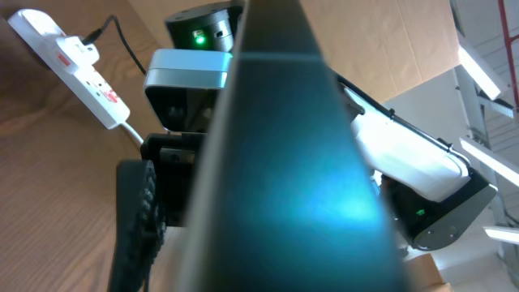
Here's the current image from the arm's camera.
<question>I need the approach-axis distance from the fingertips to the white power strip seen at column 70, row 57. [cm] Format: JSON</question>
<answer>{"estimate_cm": 34.3}</answer>
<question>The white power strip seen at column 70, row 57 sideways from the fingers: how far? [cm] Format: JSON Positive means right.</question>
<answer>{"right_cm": -28.9}</answer>
